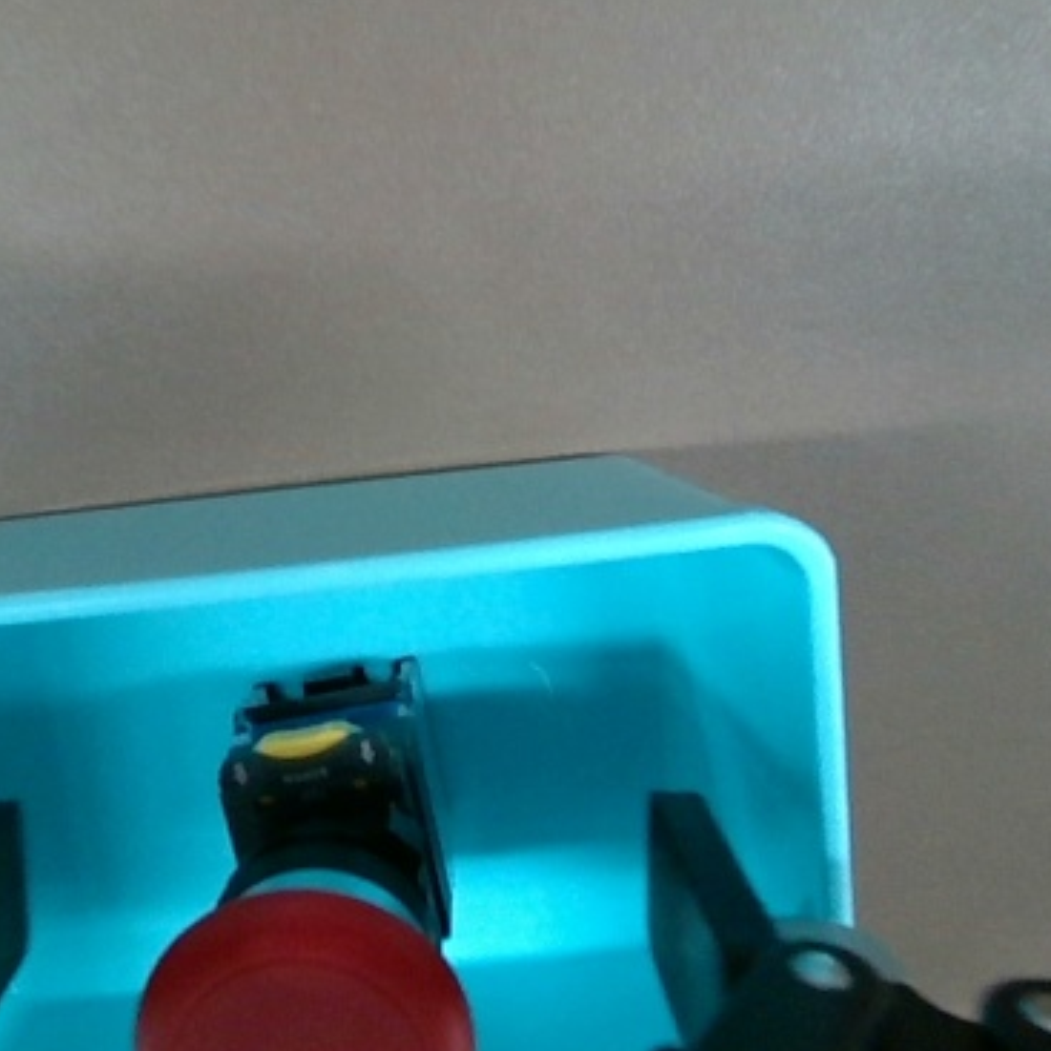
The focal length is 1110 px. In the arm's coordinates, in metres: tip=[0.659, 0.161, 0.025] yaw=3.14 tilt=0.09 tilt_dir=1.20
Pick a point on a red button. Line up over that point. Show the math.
Red button: pixel (304, 1006)
Going straight down, the gripper lands at: (340, 827)
Error right in the image ≈ 0.001 m
Error up in the image ≈ 0.008 m (as if seen from straight overhead; perspective puts the point's pixel below the landing spot)
Image right, in the arm's axes = (cos(yaw), sin(yaw)) = (cos(3.14), sin(3.14)) = (-1.000, 0.002)
Image up, in the arm's axes = (-sin(yaw), cos(yaw)) = (-0.002, -1.000)
Move = error right · image right + error up · image up = 0.001 · (-1.000, 0.002) + 0.008 · (-0.002, -1.000) = (-0.001, -0.008) m
Goal = tip + move = (0.659, 0.161) + (-0.001, -0.008) = (0.658, 0.153) m
Distance to move = √((-0.001)² + (-0.008)²) = 0.008 m
Already lined up (within 0.02 m)? 0.008 < 0.02, so yes
